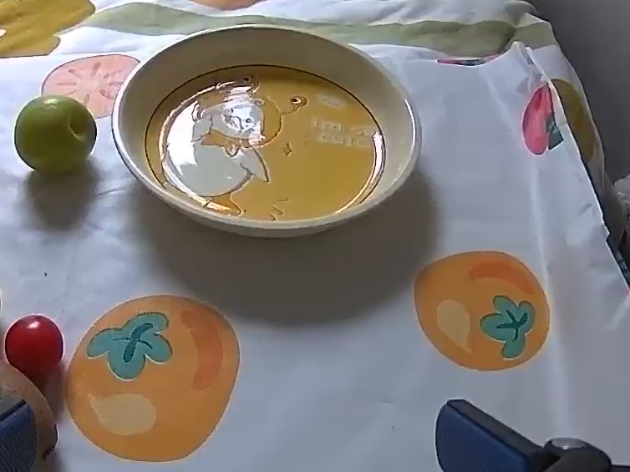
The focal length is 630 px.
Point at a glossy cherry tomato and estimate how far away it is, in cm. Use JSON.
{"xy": [35, 345], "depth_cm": 30.7}
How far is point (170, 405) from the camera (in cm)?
31.4
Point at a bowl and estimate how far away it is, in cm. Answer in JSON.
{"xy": [257, 130], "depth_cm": 42.6}
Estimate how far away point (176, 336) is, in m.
0.339
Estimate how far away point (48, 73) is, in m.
0.473
